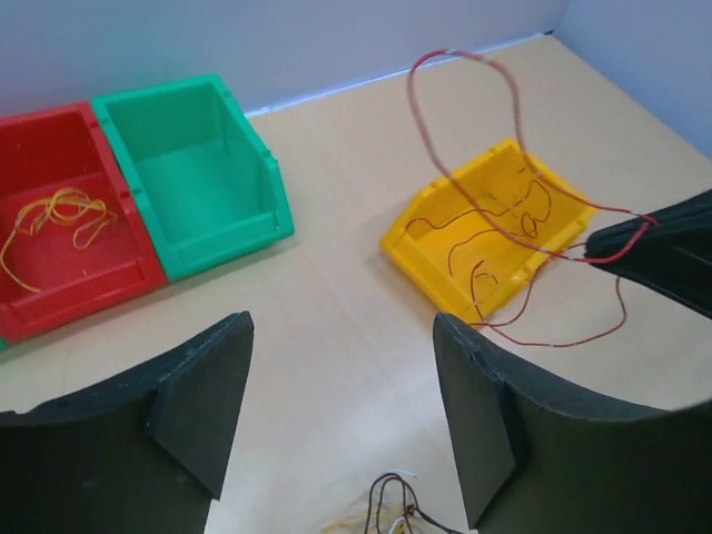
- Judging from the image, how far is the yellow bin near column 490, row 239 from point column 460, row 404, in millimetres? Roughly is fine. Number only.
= 391
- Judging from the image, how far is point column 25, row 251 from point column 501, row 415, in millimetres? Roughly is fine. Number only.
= 445
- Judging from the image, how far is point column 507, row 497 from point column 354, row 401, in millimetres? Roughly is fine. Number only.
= 297
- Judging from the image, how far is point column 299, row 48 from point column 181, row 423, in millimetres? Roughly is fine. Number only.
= 506
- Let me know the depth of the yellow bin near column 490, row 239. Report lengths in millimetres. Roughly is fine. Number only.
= 477
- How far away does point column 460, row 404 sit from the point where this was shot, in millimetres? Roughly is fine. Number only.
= 111
